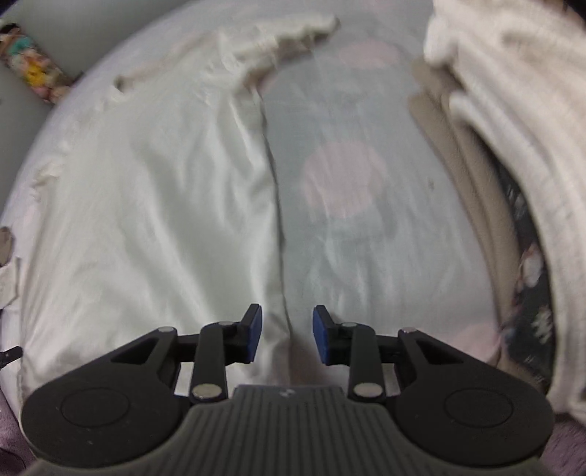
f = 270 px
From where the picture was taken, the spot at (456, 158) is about 16.5 cm away.
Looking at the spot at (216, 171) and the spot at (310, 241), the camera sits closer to the spot at (310, 241).
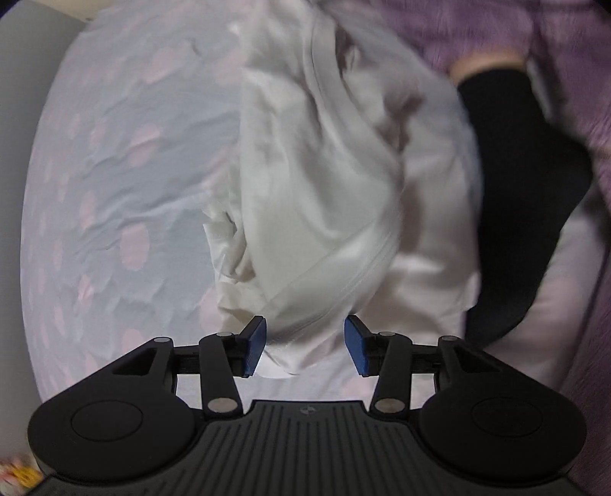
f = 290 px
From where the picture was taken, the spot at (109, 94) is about 38.0 cm away.
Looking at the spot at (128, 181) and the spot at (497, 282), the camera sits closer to the spot at (497, 282).
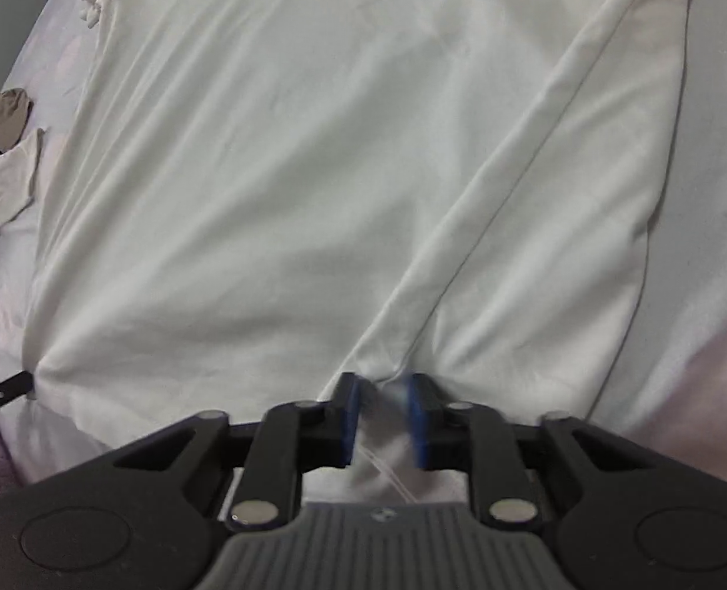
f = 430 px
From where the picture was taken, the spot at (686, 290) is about 11.7 cm away.
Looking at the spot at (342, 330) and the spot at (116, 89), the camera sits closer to the spot at (342, 330).
